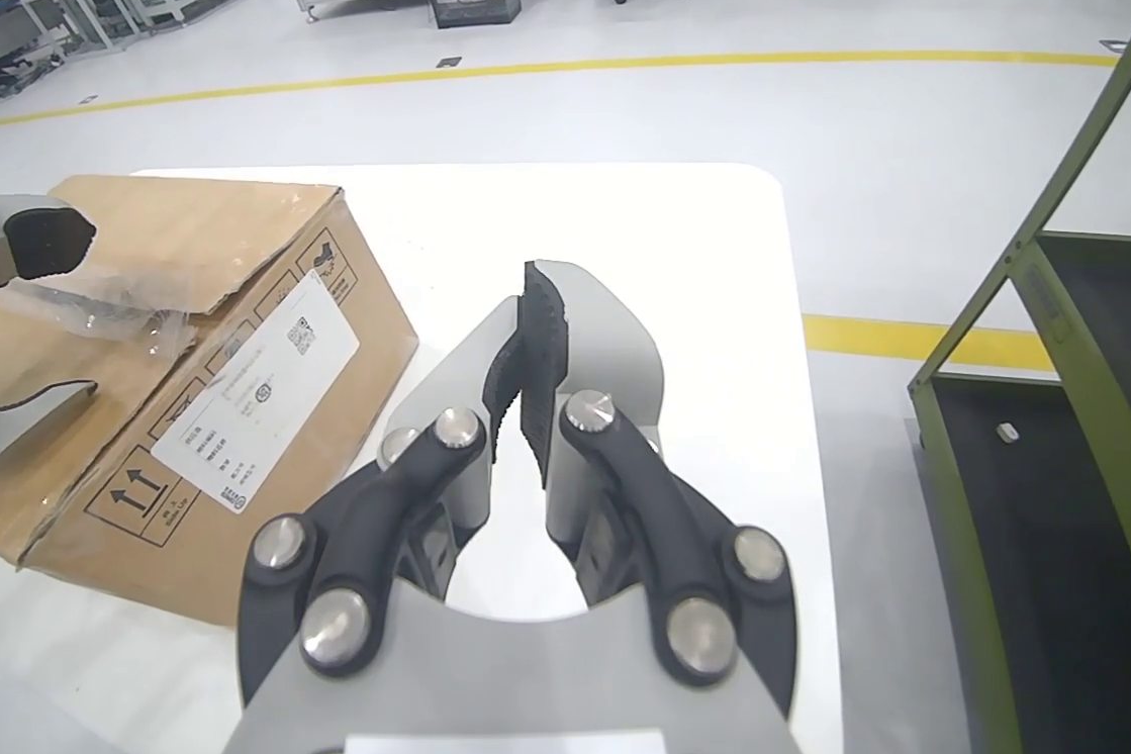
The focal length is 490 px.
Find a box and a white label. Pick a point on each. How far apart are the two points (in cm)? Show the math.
Box: pixel (267, 272), depth ~ 27.0 cm
White label: pixel (226, 442), depth ~ 25.7 cm
Offset across the image ~ 9.3 cm
Depth offset = 27.0 - 25.7 = 1.3 cm
Total distance = sqrt(offset across the image**2 + depth offset**2) = sqrt(9.3**2 + 1.3**2) = 9.4 cm
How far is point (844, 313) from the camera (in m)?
1.083
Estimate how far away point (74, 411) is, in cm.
21.9
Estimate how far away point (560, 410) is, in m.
0.089
